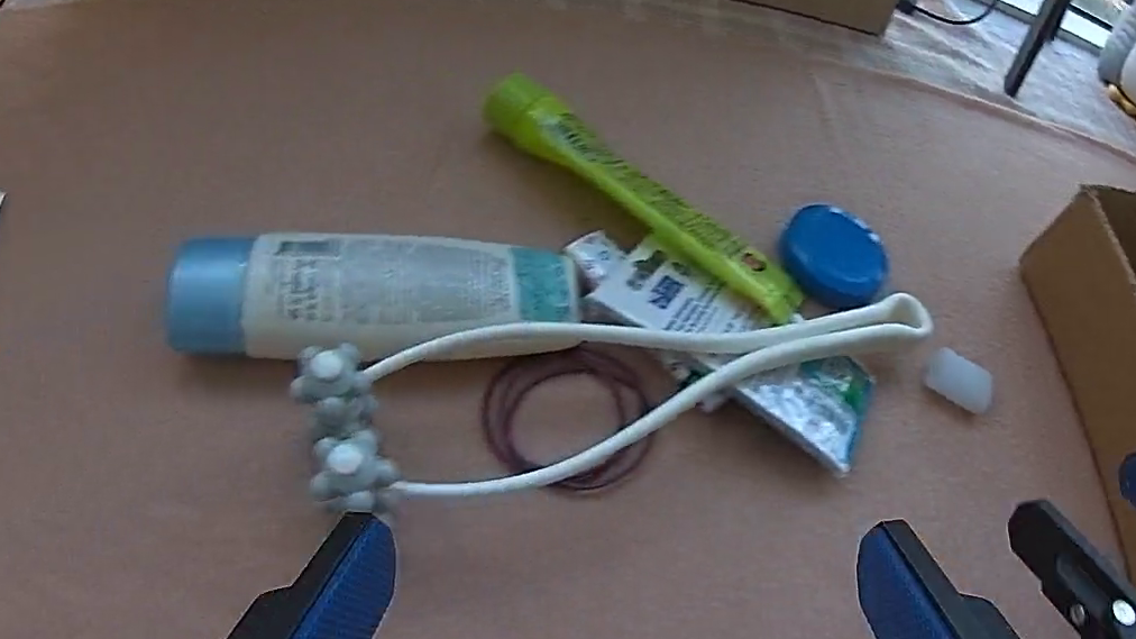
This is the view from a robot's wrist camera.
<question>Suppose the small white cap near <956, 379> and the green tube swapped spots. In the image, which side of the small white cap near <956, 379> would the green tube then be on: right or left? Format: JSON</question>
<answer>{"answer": "right"}</answer>
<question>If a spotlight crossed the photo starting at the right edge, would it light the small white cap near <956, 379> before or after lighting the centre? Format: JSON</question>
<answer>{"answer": "before"}</answer>
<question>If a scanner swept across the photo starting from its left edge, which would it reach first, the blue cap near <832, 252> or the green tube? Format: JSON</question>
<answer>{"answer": "the green tube"}</answer>
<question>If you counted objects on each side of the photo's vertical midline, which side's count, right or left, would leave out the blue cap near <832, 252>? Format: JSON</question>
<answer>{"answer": "left"}</answer>
